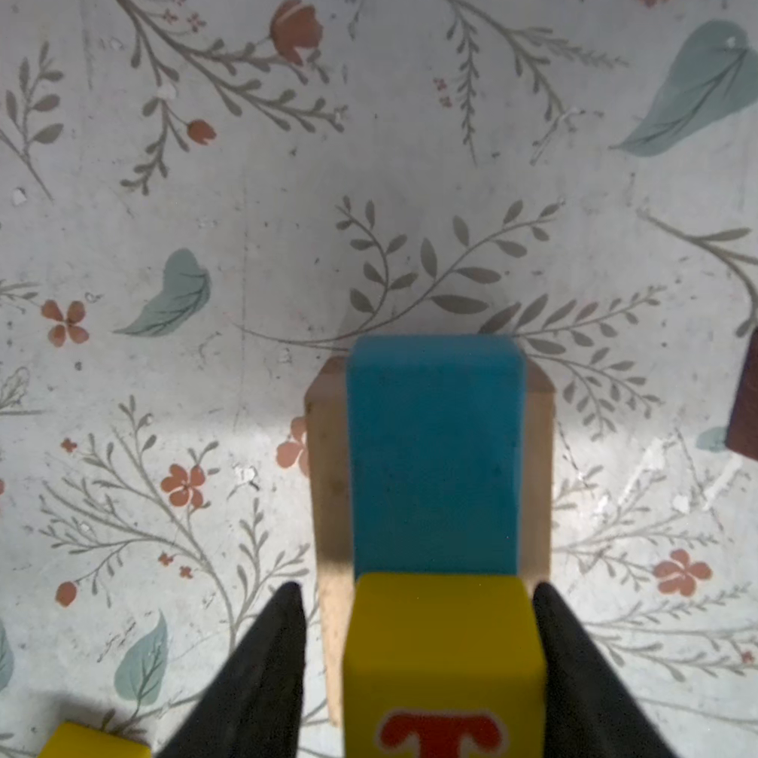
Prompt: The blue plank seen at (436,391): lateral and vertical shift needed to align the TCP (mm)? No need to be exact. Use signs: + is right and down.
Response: (4, -41)

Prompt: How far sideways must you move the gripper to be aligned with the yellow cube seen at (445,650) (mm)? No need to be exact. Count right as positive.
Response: 5

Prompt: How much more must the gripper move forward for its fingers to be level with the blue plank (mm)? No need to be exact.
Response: 8

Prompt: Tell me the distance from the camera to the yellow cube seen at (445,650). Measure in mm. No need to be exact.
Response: 74

